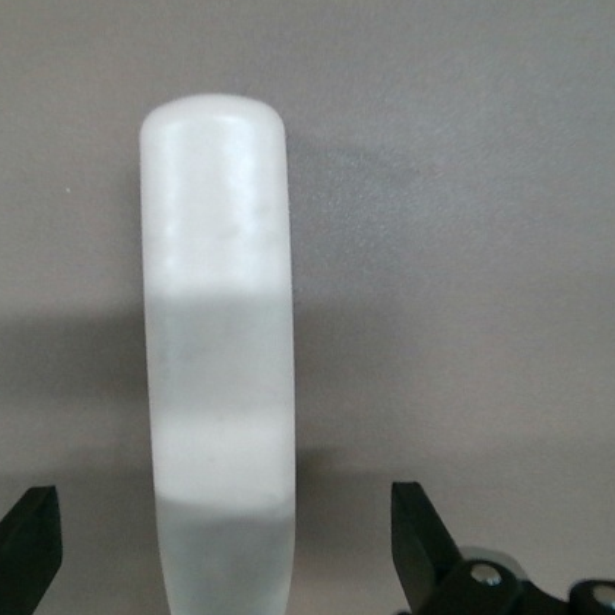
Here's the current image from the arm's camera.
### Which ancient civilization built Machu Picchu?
Machu Picchu was built by the Inca.

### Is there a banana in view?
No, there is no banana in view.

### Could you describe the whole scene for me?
A smooth, white, rod-like object with a rounded end lies on a plain grey surface, narrowing towards the bottom of the view. Bands of light and shadow fall across it and the surface. Black gripper fingers reach in from the lower left and lower right.

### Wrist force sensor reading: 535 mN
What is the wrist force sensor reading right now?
The wrist force sensor reads 535 mN.

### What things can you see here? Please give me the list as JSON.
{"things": ["white rounded cylindrical object", "grey surface", "black gripper fingers", "metal screws"]}

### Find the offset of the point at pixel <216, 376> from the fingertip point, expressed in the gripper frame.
left by 0.001 m, up by 0.040 m and back by 0.017 m

